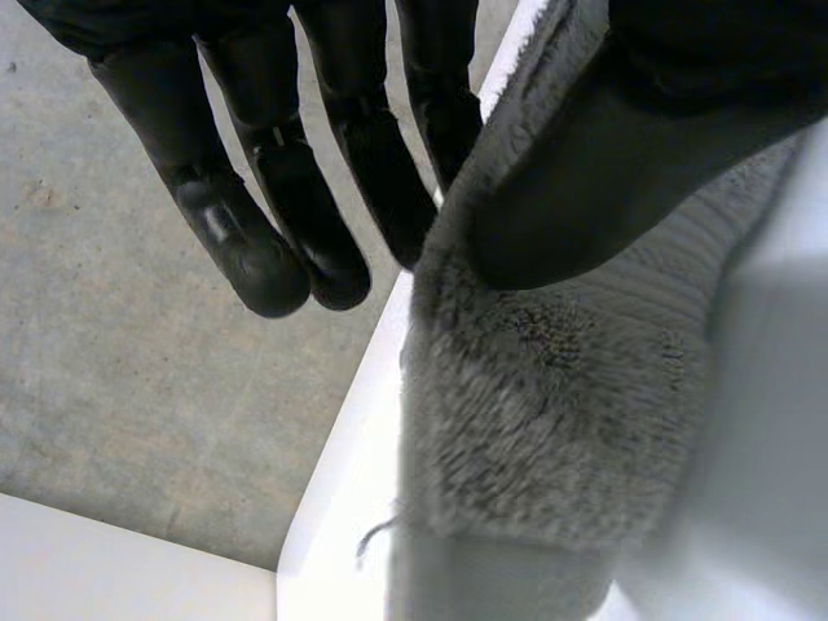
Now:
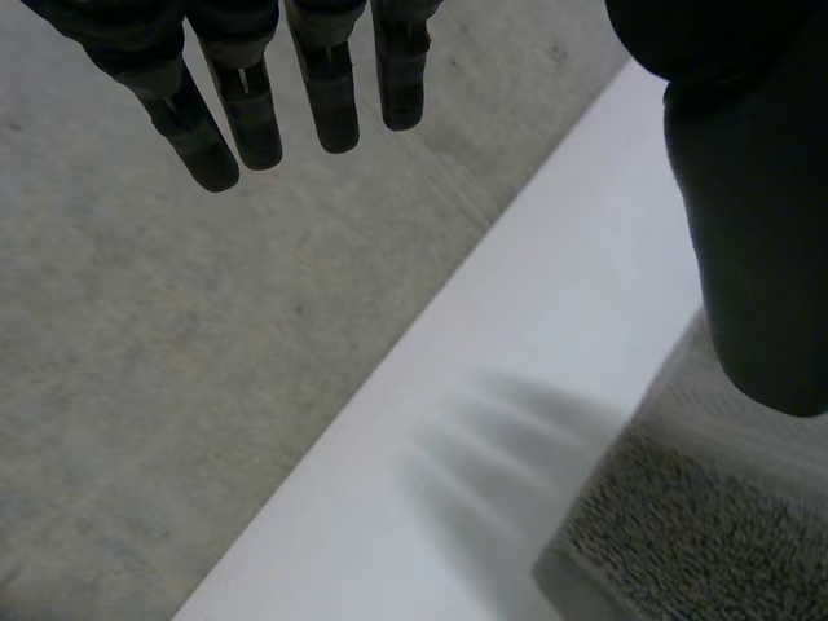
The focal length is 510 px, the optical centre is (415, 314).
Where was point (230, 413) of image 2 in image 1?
[286, 368]
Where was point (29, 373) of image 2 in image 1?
[140, 375]
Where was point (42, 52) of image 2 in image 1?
[76, 148]
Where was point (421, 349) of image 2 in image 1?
[411, 280]
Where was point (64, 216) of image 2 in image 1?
[127, 259]
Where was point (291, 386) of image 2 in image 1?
[325, 337]
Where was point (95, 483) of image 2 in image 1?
[207, 441]
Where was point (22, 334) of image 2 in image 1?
[127, 349]
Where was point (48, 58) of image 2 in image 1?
[82, 151]
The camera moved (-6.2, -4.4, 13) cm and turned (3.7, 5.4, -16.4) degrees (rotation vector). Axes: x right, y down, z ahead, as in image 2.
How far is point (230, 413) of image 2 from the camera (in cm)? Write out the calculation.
Match in image 1: (286, 368)
Lens distortion: small
Without the rotation = (286, 368) rotated by (-3.7, -5.4, 16.4) degrees = (218, 356)
Shift in y = 356 - 413 = -57 px
Pixels from centre = 356 - 314 = 42 px
Depth = (focal length · move down - pixels from centre · move ahead) / shift = (510 · (-4.4) - 42 · 13) / (-57) = (-2244 - 546) / (-57) = -2790 / (-57) = 48.9 cm
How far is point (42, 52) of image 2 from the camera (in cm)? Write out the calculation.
Match in image 1: (76, 148)
Lens distortion: small
Without the rotation = (76, 148) rotated by (-3.7, -5.4, 16.4) degrees = (73, 75)
Shift in x = 73 - 42 = 31 px
Pixels from centre = 73 - 415 = -342 px
Depth = (focal length · move right - pixels from centre · move ahead) / shift = (510 · (-6.2) - (-342) · 13) / 31 = (-3162 - (-4446)) / 31 = 1284 / 31 = 41.4 cm
